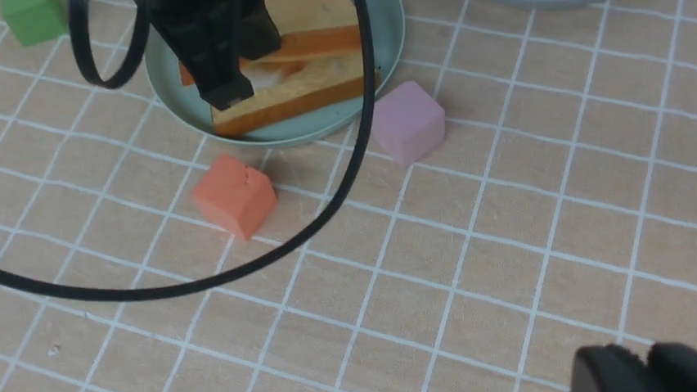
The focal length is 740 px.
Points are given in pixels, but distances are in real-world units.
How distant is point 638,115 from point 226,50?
0.28 meters

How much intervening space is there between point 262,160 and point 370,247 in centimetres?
10.0

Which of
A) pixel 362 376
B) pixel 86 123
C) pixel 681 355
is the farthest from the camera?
pixel 86 123

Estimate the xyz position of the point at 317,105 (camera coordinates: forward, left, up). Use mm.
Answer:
(510, 22, 62)

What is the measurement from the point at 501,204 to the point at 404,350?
0.11 m

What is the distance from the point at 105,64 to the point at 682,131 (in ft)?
1.34

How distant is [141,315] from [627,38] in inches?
14.77

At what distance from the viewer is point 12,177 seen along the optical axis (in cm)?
51.7

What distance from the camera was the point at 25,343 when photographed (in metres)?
0.46

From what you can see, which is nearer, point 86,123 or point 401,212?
point 401,212

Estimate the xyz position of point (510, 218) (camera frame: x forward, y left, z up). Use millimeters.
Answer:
(465, -101, -14)

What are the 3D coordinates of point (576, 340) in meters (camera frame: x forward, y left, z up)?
(0.423, -0.130, -0.083)

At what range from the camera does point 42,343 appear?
454 mm

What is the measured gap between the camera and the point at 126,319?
17.97 inches

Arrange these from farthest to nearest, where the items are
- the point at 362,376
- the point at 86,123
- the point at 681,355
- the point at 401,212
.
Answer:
the point at 86,123, the point at 401,212, the point at 362,376, the point at 681,355

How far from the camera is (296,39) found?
49.1 centimetres

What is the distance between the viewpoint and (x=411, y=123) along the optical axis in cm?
46.5

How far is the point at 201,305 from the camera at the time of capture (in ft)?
1.50

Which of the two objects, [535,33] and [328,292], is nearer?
[328,292]

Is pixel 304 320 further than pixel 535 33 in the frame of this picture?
No

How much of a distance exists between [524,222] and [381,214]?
0.293 feet

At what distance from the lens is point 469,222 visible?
1.530 feet

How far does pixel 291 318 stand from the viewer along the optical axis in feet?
1.46
